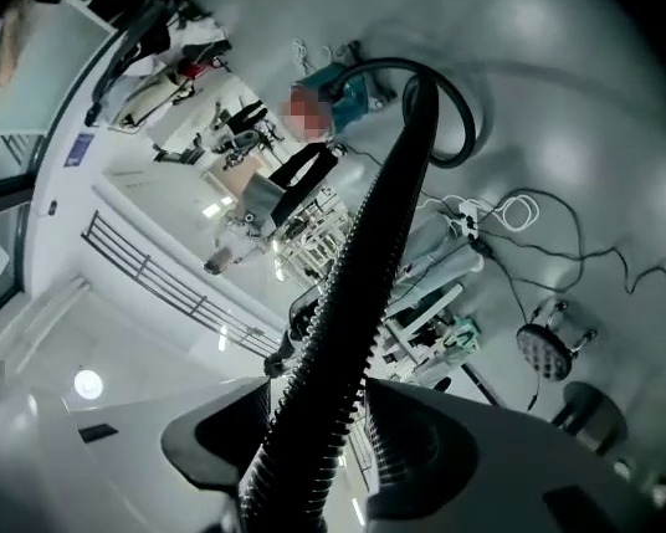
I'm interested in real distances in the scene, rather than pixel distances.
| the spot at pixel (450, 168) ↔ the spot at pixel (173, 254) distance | 3786mm |
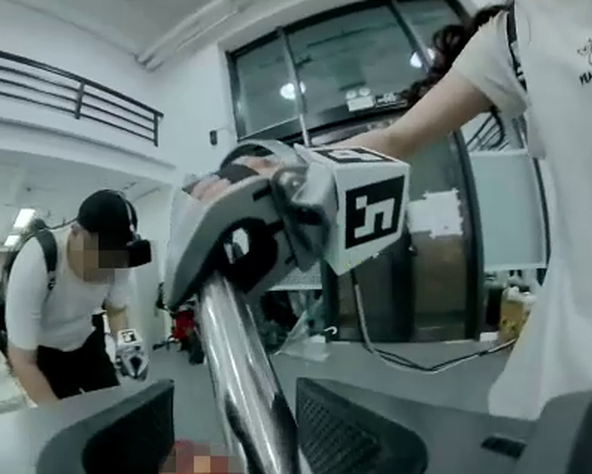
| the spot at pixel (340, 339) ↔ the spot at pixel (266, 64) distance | 4326mm |
